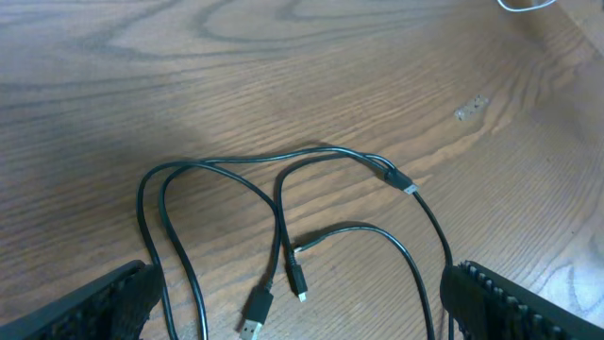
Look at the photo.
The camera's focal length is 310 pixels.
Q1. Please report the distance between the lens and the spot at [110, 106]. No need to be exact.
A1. 24 cm

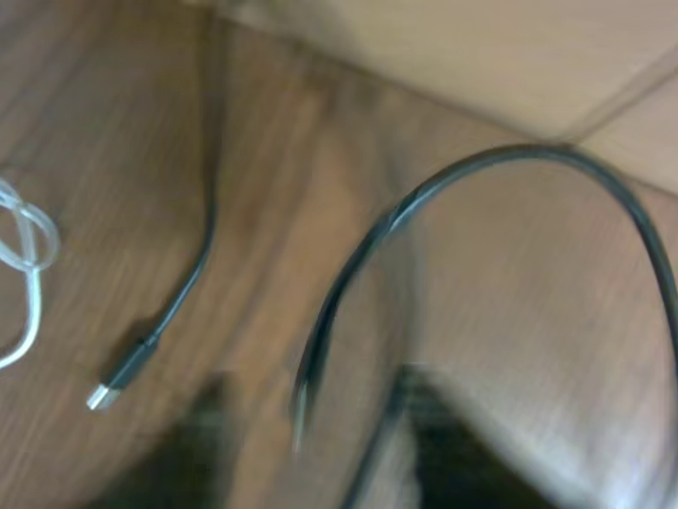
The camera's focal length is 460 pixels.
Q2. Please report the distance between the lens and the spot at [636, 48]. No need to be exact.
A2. 16 cm

